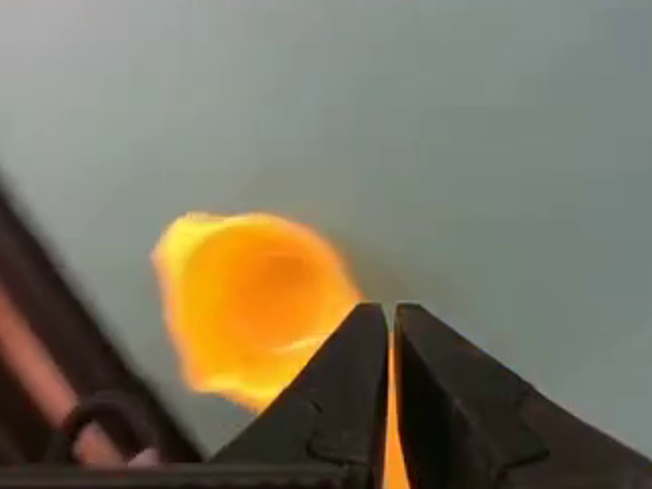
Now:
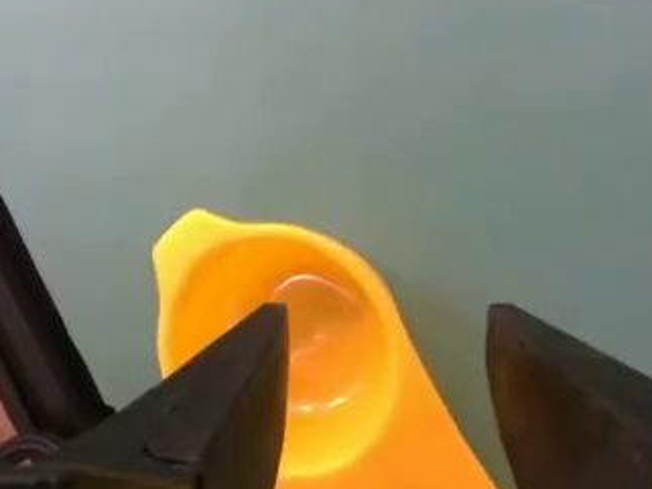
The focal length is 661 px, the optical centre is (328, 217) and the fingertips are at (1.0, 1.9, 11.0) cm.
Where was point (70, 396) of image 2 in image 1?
[110, 370]
